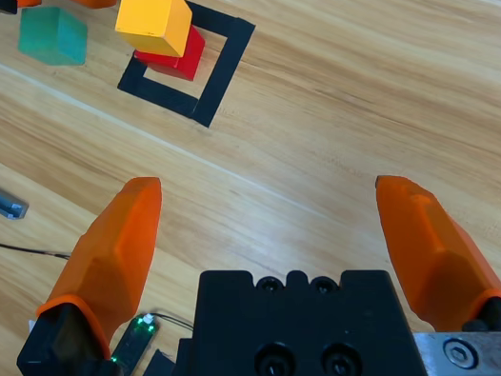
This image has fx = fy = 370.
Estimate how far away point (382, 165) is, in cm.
31.0
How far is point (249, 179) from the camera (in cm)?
32.9
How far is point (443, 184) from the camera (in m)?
0.300
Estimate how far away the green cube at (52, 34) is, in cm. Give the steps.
True size: about 5.6 cm
Edge pixels: (51, 65), (54, 7)
Apparent size = sqrt((54 - 51)^2 + (65 - 7)^2) = 58 px
Depth = focal length * true size / apparent size = 370 * 5.6 / 58 = 35.7 cm
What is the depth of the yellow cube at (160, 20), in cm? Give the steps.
True size: about 5.3 cm
Edge pixels: (119, 12), (190, 26)
Apparent size = sqrt((190 - 119)^2 + (26 - 12)^2) = 72 px
Depth = focal length * true size / apparent size = 370 * 5.3 / 72 = 27.2 cm
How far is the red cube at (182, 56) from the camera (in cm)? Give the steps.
True size: about 4.8 cm
Edge pixels: (154, 70), (203, 47)
Apparent size = sqrt((203 - 154)^2 + (70 - 47)^2) = 54 px
Depth = focal length * true size / apparent size = 370 * 4.8 / 54 = 32.9 cm
